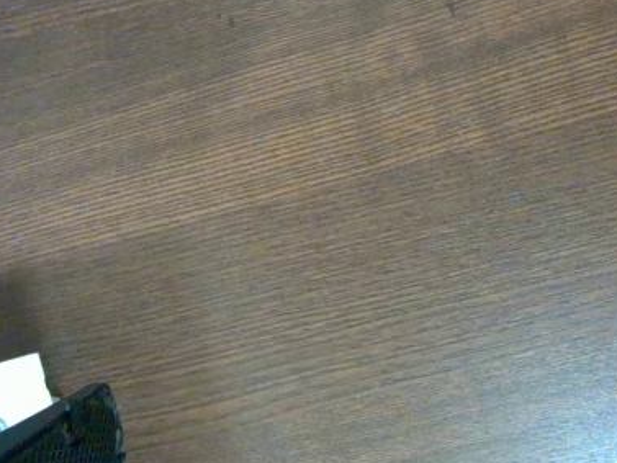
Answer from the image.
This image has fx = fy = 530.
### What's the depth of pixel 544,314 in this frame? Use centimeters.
25.0

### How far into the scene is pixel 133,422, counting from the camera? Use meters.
0.281

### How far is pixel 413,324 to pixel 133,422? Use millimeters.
149

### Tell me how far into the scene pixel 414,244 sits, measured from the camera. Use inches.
10.2

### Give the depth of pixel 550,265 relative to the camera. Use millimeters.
250

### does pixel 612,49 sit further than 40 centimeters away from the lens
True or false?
false

